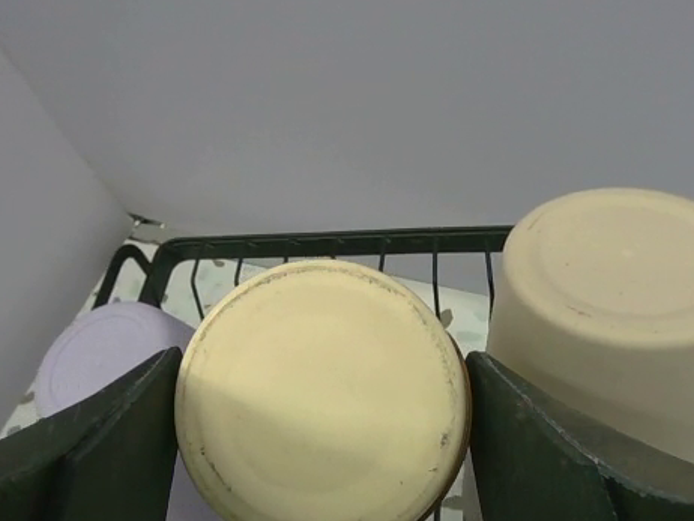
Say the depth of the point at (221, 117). The camera is 501 millimetres from the point at (221, 117).
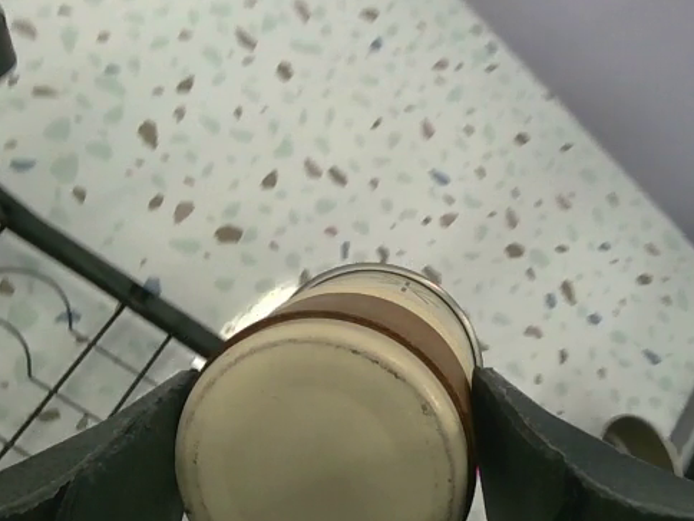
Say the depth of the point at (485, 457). The camera is 125 millimetres from the point at (485, 457).
